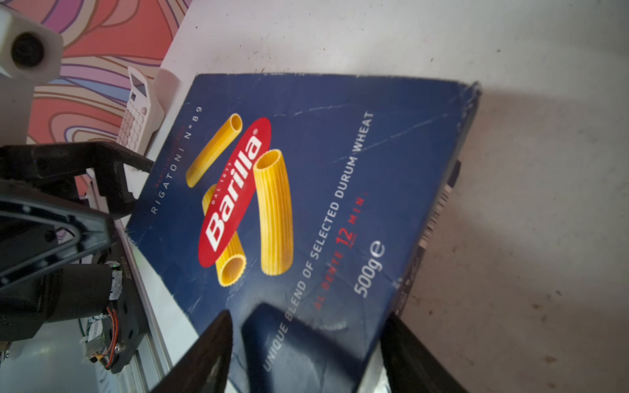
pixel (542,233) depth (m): 0.108
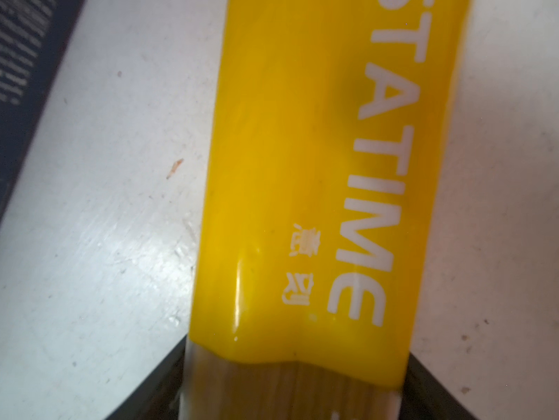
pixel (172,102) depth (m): 0.096
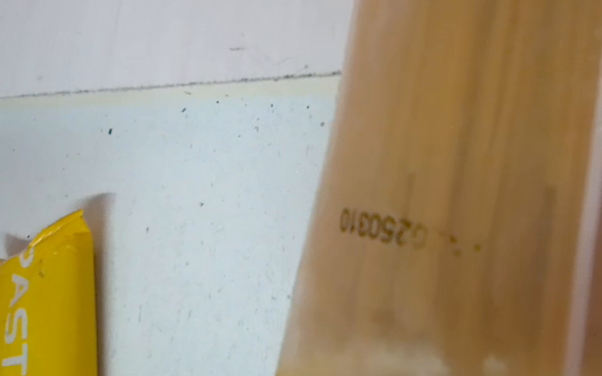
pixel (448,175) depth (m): 0.083
